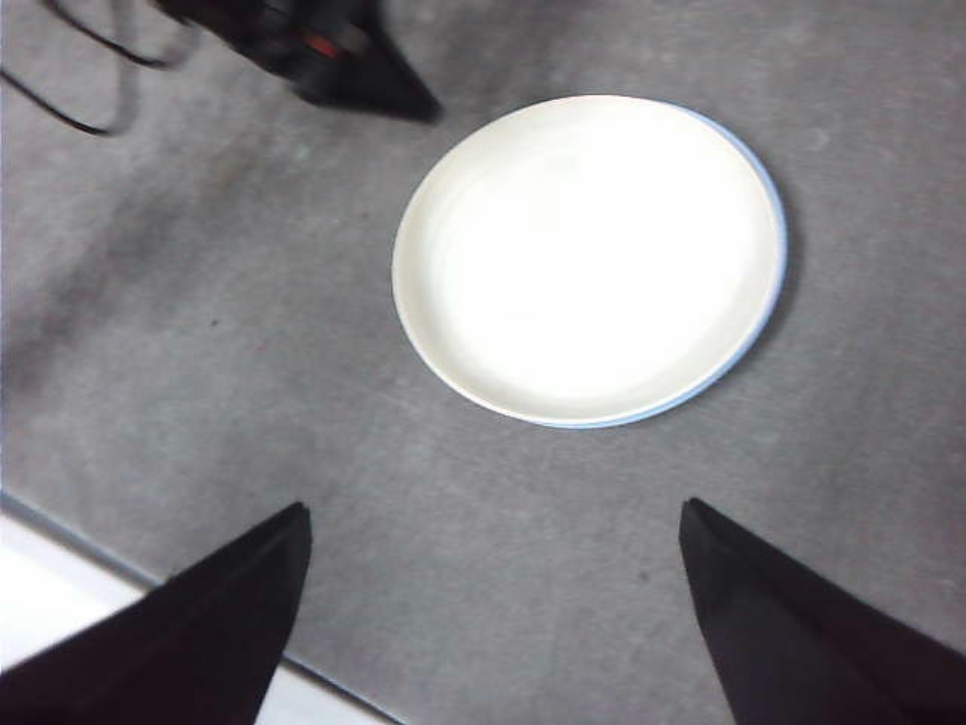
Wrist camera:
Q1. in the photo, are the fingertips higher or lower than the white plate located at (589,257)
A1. lower

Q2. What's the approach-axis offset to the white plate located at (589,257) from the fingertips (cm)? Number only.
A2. 28.4

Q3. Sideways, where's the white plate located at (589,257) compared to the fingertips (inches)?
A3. right by 2.1

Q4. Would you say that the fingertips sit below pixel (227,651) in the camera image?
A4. no

